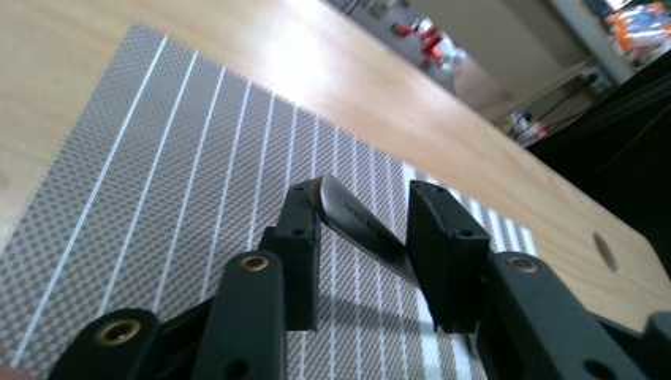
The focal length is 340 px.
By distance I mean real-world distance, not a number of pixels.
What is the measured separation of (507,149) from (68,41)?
34.7 cm

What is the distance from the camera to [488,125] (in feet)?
1.109

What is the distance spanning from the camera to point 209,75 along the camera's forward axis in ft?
0.499

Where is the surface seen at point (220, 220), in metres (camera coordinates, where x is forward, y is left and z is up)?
(0.124, 0.042, -0.011)

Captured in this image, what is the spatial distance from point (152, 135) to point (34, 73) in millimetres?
38

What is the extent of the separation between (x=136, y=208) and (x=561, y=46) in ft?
6.031

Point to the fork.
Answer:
(360, 225)

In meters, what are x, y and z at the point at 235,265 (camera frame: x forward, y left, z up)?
(0.068, 0.020, -0.015)

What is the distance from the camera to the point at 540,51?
1.512 meters

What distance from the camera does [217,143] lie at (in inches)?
5.44

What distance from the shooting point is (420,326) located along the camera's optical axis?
0.161 meters

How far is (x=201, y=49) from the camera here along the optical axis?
0.511ft

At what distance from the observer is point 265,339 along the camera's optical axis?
50 millimetres

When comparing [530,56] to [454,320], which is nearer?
[454,320]

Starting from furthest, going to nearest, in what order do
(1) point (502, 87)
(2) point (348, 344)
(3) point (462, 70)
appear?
(3) point (462, 70) > (1) point (502, 87) > (2) point (348, 344)

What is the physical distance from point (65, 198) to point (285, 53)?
133mm

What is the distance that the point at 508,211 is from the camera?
27.9cm

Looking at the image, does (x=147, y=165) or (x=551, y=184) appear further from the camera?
(x=551, y=184)
